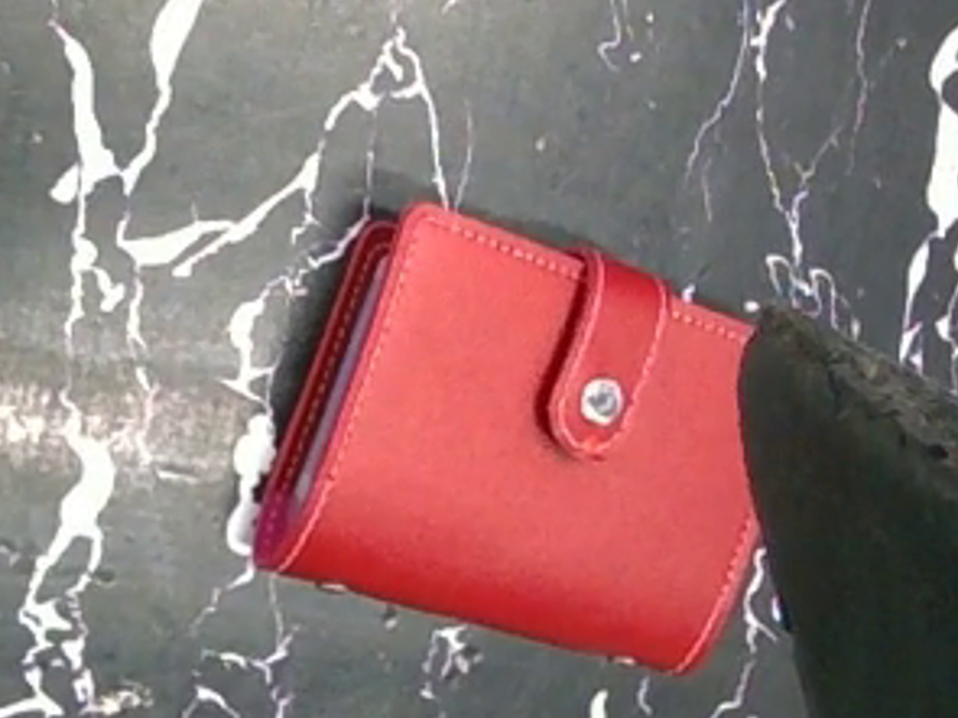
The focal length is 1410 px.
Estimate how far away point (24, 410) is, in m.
0.266
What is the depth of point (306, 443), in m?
0.279
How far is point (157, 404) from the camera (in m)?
0.275
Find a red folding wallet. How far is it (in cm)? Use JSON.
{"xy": [501, 488], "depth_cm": 28.1}
